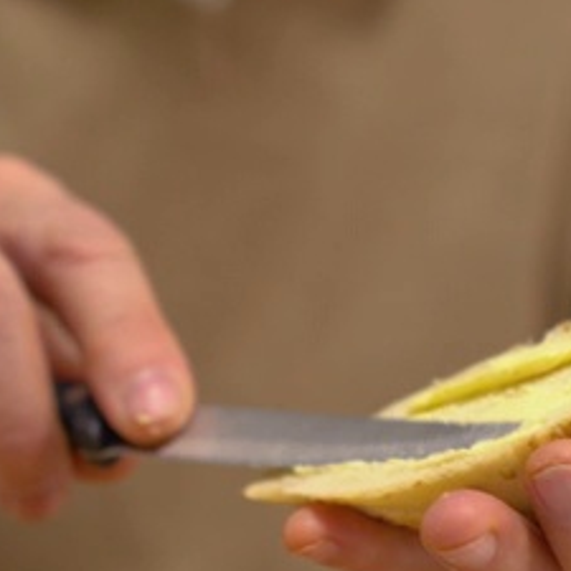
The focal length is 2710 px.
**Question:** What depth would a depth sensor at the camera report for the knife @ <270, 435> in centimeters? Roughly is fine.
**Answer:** about 61 cm

